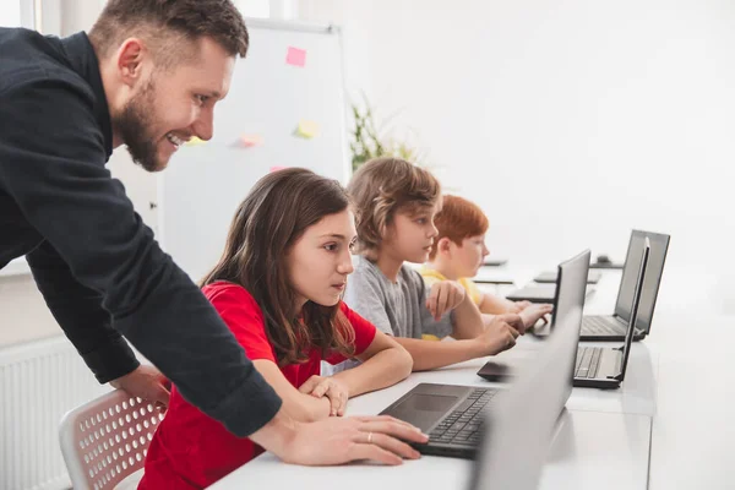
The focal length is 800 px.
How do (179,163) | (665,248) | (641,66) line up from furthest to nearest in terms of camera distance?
(641,66), (179,163), (665,248)

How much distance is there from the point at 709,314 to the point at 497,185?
2266 mm

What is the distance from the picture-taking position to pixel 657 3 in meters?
4.52

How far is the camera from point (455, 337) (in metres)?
2.32

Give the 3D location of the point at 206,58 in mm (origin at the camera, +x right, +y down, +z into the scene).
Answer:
(-216, -251, 1074)

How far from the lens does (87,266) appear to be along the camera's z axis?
0.92 metres

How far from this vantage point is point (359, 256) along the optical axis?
2.09 m

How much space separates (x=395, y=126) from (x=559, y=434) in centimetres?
385

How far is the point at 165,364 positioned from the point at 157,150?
0.32 meters

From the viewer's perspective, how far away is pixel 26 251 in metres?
1.16

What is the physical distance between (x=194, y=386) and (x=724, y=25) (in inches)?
170

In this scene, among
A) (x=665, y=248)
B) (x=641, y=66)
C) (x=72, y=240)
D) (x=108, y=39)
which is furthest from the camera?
(x=641, y=66)

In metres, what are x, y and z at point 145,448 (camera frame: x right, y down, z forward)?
(-0.43, 0.39, 1.53)

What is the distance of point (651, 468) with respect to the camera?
1.16 metres

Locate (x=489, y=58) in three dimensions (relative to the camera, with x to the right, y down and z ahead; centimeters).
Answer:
(74, -113, 484)

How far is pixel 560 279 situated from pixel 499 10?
391 centimetres

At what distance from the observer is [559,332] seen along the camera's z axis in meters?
0.77

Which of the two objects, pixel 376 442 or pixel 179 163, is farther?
pixel 179 163

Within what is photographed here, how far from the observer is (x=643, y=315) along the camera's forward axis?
88.1 inches

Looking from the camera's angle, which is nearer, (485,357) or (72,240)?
(72,240)

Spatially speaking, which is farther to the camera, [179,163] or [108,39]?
[179,163]

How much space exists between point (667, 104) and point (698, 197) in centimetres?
56

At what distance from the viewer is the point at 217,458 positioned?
1.34 meters
